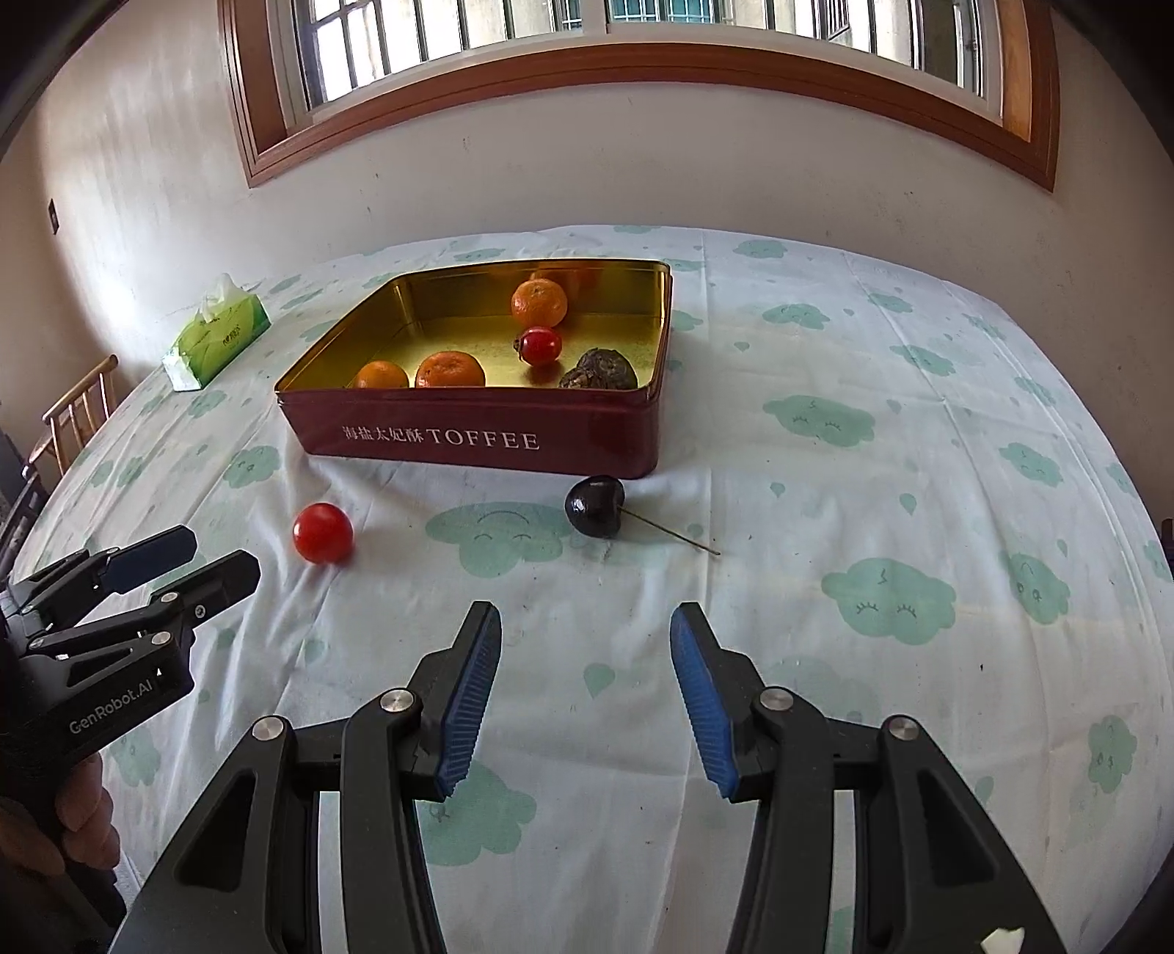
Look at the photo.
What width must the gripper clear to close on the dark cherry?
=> Looks like 2.6 centimeters.
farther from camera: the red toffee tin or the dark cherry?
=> It would be the red toffee tin.
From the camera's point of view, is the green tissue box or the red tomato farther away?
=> The green tissue box is the more distant one.
